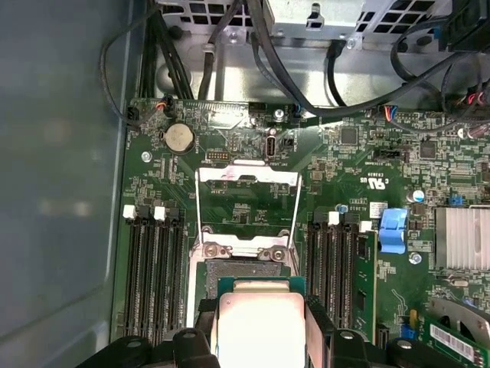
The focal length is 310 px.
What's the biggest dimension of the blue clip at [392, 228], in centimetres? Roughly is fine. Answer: I'd put the blue clip at [392, 228] at 3 centimetres.
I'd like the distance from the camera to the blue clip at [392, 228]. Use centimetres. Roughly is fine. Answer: Estimated at 21 centimetres.
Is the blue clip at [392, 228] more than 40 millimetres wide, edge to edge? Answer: no
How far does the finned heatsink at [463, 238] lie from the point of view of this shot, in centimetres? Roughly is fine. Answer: 21 centimetres, roughly.
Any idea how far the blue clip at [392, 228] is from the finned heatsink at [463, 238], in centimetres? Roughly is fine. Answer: Roughly 5 centimetres in a straight line.
